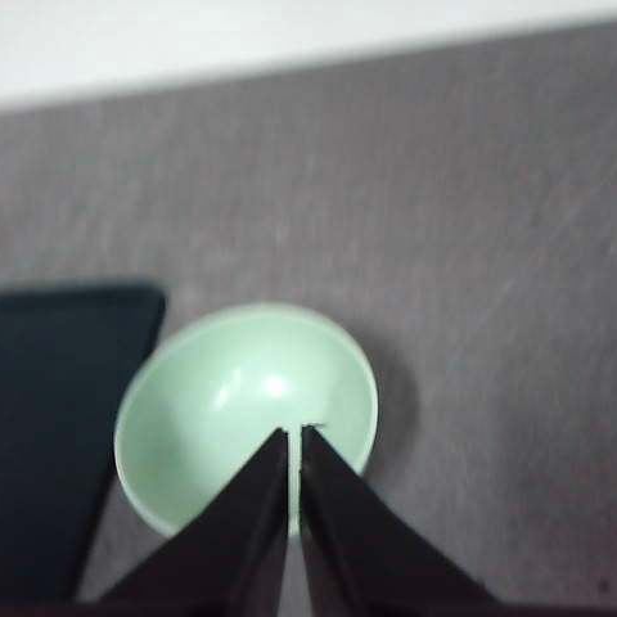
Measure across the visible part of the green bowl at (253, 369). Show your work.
Real span ≈ 13.8 cm
Edges: (117, 421), (375, 418)
Span in the image = sqrt((375 - 117)^2 + (421 - 418)^2) = 258 px
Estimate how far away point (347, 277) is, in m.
0.428
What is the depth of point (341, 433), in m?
0.324
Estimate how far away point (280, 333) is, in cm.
34.6
